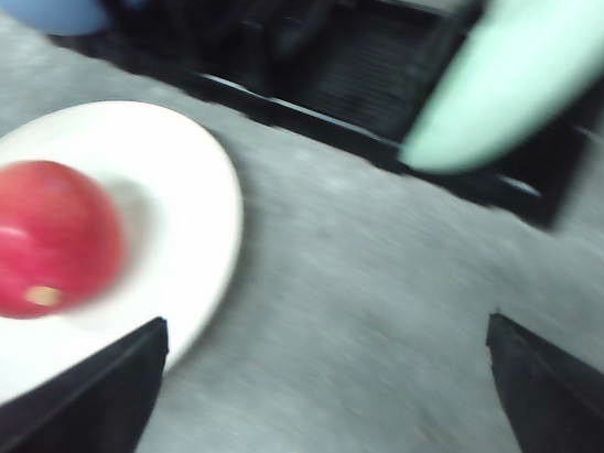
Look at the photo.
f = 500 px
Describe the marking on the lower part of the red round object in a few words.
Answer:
A small pale yellowish spot.
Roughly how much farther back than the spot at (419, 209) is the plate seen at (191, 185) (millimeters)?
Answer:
Roughly 41mm
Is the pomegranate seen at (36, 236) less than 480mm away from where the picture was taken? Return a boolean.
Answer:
True
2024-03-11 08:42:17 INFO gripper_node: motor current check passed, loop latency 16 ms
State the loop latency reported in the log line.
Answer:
16 ms
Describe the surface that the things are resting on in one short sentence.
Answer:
They are resting on a grey, slightly mottled surface.
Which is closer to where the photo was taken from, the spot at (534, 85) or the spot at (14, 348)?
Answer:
The spot at (534, 85)
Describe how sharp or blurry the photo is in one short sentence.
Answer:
The photo is blurry, with soft edges throughout.
